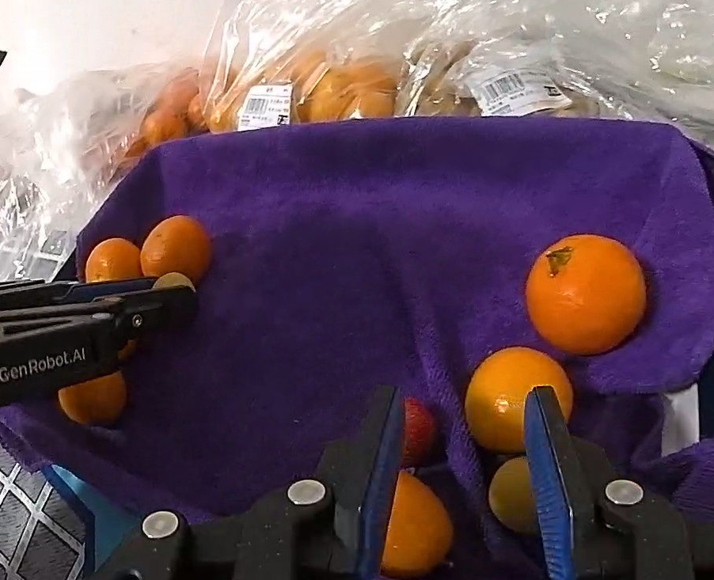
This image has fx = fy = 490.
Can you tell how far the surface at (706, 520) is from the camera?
8.7 centimeters

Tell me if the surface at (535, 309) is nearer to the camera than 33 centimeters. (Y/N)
Y

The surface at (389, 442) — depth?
9.2 centimeters

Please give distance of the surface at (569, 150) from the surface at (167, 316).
19.7 centimeters

